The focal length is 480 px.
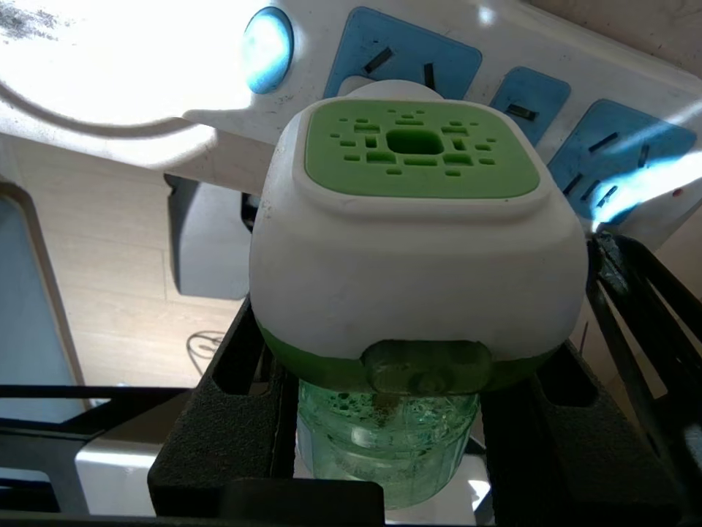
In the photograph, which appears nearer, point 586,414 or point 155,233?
point 586,414

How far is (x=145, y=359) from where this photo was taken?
62.80 inches

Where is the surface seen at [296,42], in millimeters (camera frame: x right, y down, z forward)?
(-17, -70, 151)

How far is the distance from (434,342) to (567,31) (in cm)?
12.2

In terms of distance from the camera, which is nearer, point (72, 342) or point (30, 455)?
point (30, 455)

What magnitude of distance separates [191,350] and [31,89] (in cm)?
149.3

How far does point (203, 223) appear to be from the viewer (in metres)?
0.855

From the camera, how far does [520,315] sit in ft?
0.240

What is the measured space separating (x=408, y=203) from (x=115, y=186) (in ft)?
3.894

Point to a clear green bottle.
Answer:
(390, 446)

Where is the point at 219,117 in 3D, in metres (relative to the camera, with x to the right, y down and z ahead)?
(-0.046, -0.052, 0.170)

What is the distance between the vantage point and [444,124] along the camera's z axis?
0.090m

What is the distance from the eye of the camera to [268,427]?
81 mm

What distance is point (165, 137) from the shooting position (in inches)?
6.91

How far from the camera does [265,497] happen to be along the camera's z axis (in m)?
0.065

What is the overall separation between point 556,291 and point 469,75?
102 mm

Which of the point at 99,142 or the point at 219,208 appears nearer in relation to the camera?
the point at 99,142

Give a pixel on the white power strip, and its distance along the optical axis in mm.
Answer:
[537, 66], 150 mm

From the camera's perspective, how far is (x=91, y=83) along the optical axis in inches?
6.31
